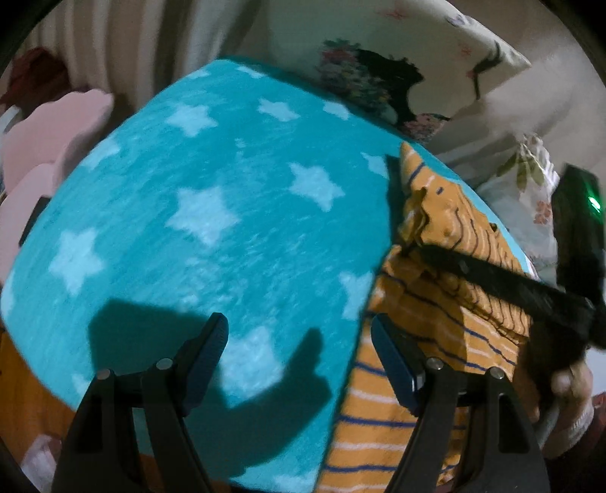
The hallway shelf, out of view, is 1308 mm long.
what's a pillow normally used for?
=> resting your head on
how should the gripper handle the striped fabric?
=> Pinch it gently by an edge and lift slowly so it doesn't snag or bunch up.
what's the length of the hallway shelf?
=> The hallway shelf is 1308 mm long.
Compute the depth of the blanket at column 212, row 227 in camera coordinates. Answer in m. Format: JSON
=> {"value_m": 0.162}
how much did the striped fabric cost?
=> can't tell from the photo
